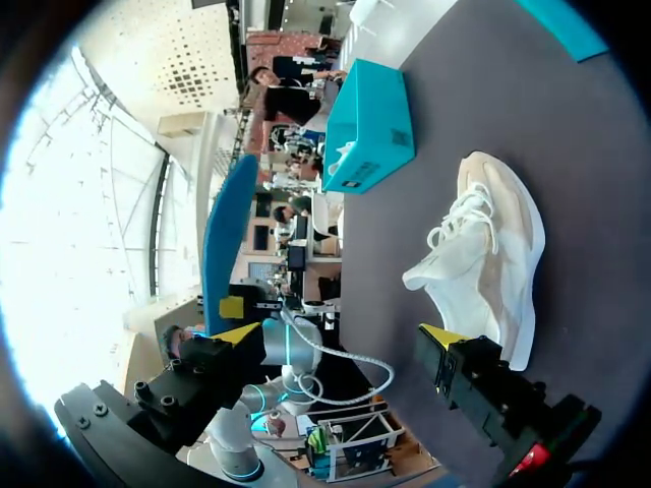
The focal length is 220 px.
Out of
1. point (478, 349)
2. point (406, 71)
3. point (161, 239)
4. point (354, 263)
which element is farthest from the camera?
point (161, 239)

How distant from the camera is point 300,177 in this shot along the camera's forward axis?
16.599ft

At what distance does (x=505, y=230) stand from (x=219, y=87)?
311.63 inches

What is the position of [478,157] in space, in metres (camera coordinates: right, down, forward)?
(0.169, -0.113, 0.204)

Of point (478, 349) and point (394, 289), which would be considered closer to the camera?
point (478, 349)

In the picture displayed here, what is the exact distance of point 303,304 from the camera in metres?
2.38

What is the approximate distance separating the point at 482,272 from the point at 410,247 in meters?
0.31

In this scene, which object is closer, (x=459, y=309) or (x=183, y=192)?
(x=459, y=309)

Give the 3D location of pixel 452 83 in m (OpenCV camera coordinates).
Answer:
(0.214, -0.319, 0.276)

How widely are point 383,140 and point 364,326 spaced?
0.57m

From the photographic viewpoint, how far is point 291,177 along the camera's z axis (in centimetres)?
500.1

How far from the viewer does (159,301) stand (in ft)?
17.49

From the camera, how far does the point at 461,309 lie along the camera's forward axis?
0.701ft

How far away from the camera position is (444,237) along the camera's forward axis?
0.23 metres

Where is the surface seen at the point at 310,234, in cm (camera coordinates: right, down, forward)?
(-36.1, -18.9, 257.6)

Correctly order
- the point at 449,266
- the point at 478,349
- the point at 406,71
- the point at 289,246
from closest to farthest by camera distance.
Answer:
the point at 478,349 < the point at 449,266 < the point at 406,71 < the point at 289,246

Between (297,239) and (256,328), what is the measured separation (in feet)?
8.67

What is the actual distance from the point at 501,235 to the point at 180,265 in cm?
869.3

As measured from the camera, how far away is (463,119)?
0.27m

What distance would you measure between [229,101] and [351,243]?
7.50m

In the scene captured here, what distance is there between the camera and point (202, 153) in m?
5.74

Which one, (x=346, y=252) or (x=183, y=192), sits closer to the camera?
(x=346, y=252)

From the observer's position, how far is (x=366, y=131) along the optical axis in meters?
0.40
